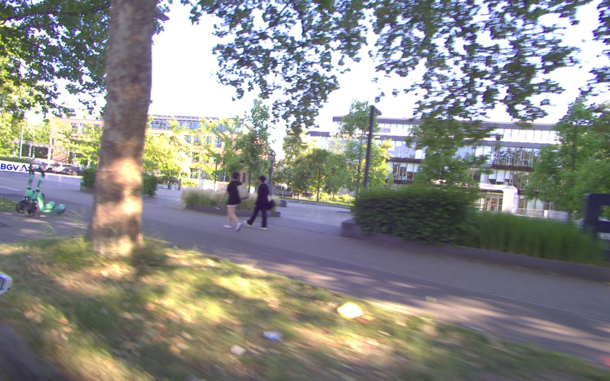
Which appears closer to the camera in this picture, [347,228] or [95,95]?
[347,228]

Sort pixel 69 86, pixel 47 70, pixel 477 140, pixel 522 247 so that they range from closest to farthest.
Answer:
1. pixel 522 247
2. pixel 477 140
3. pixel 47 70
4. pixel 69 86

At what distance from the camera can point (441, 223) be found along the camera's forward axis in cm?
814

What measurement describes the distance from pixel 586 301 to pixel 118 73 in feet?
25.4

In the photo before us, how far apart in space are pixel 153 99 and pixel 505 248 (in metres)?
8.10

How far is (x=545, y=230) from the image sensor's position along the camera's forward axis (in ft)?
24.0

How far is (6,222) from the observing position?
23.7ft

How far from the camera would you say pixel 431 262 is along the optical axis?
23.0 ft

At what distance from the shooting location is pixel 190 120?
75.7 metres

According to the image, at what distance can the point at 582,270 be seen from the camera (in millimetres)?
6746

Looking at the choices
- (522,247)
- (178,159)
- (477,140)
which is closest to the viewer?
(522,247)

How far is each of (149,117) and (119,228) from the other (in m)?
1.54

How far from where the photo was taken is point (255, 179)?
21.5 m

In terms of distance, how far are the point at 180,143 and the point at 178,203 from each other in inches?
1205

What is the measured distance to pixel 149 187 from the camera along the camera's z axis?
57.9 ft

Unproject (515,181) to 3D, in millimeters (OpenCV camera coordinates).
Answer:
(37157, -3036, 55662)

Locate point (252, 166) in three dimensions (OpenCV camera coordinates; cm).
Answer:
(-333, -195, 1948)

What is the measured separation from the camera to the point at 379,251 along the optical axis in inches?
306

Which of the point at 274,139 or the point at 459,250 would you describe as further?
the point at 274,139

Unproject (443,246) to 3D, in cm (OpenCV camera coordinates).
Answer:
(351, 117, 806)

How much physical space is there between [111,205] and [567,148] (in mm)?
22300

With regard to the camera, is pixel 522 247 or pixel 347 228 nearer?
pixel 522 247

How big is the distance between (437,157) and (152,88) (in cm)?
1586
